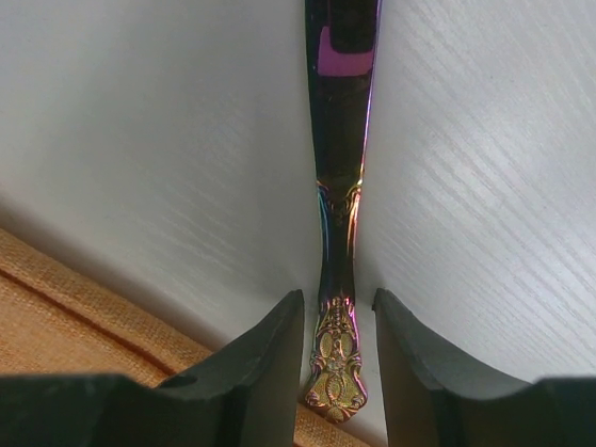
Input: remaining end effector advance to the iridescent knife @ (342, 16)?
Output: approx. 3.8 centimeters
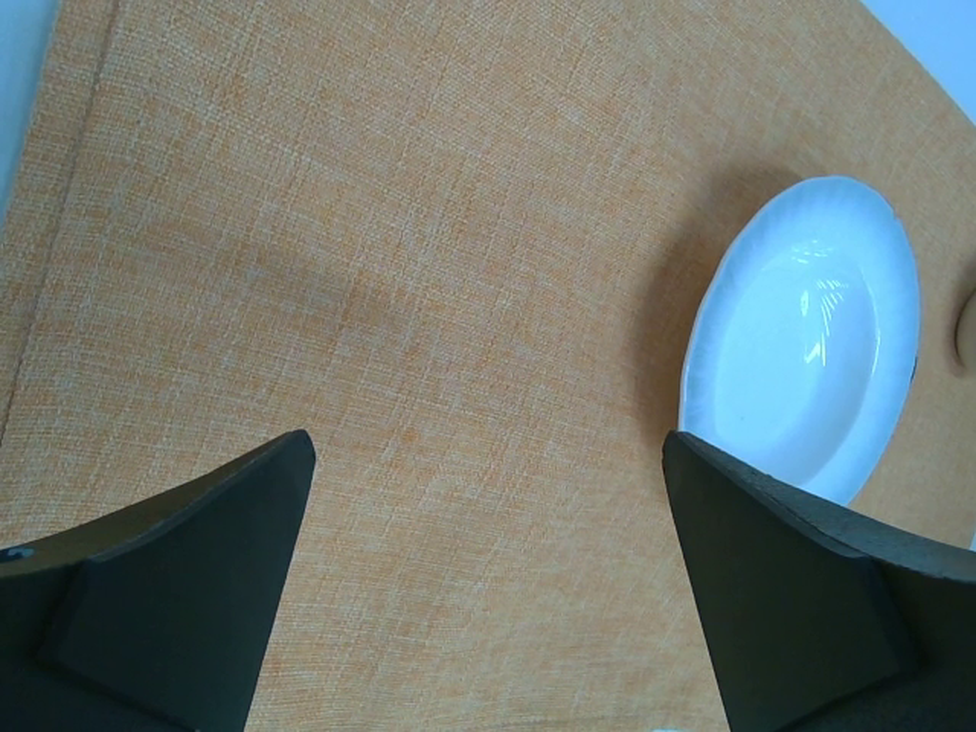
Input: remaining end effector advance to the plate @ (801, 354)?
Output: approx. 15.4 centimeters
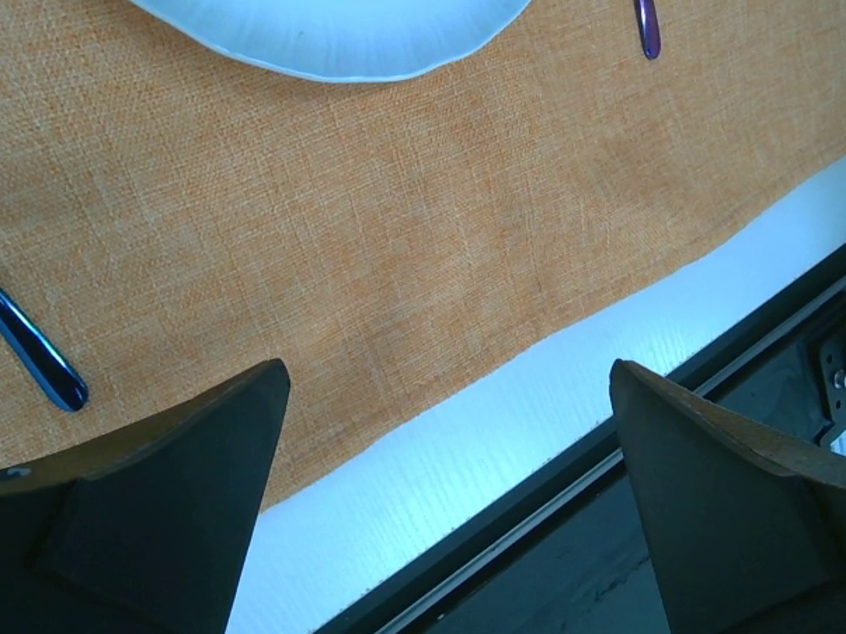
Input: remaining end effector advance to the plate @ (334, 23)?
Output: approx. 11.4 centimeters
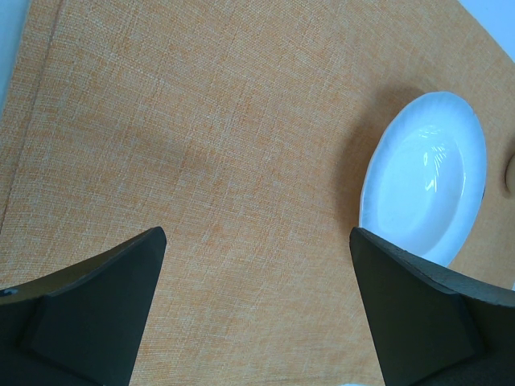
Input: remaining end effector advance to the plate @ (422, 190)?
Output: approx. 15.1 centimeters
